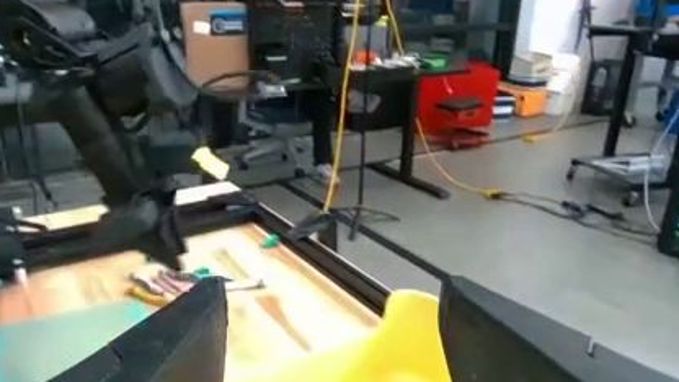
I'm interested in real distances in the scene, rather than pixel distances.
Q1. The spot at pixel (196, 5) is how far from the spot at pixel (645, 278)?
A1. Close to 226.5 centimeters.

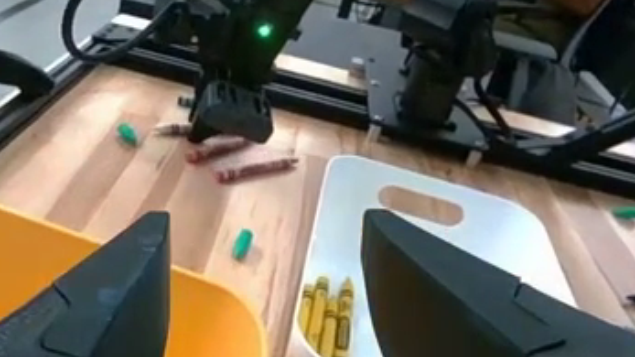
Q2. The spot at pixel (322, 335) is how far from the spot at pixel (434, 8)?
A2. Close to 35.9 centimeters.

